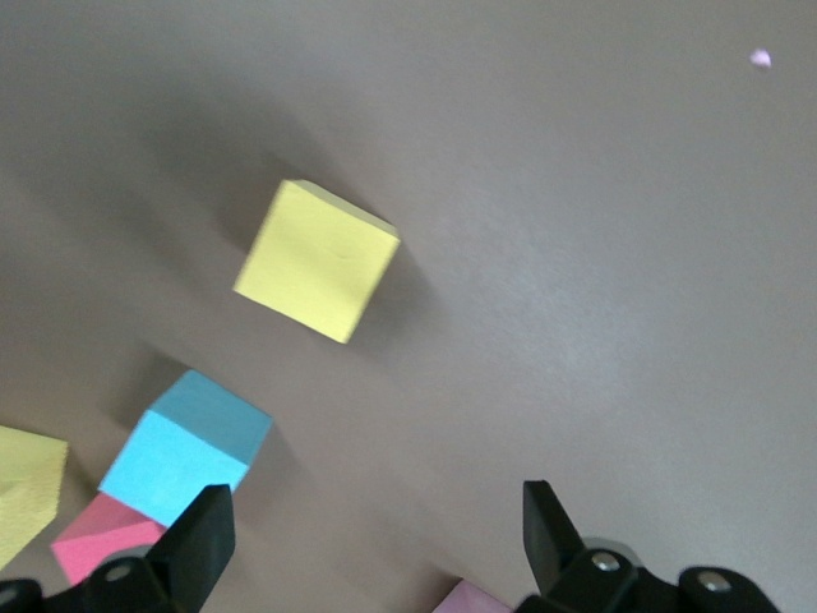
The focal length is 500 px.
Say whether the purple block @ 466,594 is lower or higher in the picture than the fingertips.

lower

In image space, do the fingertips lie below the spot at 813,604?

no

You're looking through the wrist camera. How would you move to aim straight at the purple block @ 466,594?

right: 5.2 centimeters, down: 16.7 centimeters

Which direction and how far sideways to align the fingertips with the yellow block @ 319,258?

left: 3.3 centimeters

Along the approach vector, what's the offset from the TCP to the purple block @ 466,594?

17.0 centimeters

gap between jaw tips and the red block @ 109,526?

21.0 centimeters

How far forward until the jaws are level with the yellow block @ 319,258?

8.5 centimeters

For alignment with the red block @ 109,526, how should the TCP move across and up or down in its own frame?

left: 16.1 centimeters, down: 7.8 centimeters

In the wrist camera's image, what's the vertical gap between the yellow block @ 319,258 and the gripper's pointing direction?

up: 7.5 centimeters

